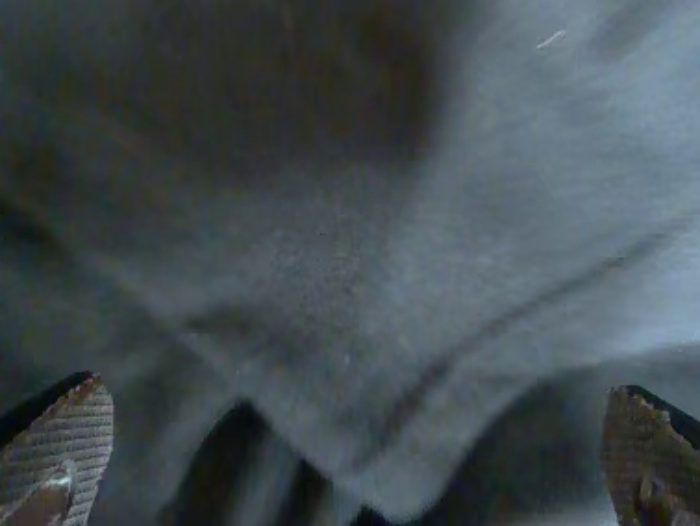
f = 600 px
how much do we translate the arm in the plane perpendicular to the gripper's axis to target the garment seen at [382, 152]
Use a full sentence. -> The sideways and vertical offset from the gripper's axis to the garment seen at [382, 152] is 0.5 centimeters to the right and 2.6 centimeters up.
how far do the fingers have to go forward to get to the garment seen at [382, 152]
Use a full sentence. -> Counting only the direction the gripper points, the garment seen at [382, 152] is ahead of the jaw tips by 4.3 centimeters.
